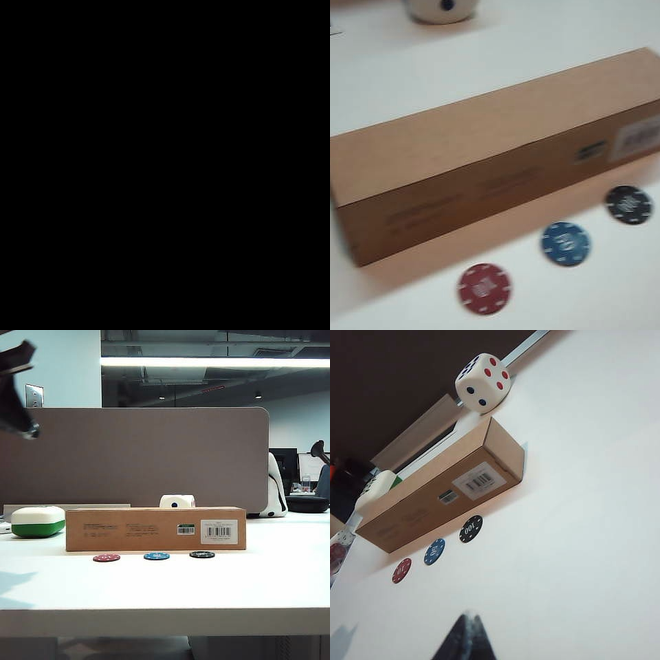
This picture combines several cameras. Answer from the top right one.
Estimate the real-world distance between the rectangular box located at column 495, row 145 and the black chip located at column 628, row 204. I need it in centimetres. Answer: approx 13.2 centimetres
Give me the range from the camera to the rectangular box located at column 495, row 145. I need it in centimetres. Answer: Approximately 29.1 centimetres.
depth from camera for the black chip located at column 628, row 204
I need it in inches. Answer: Maybe 13.7 inches.
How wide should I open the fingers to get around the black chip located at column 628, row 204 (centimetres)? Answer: Somewhere near 4.0 centimetres.
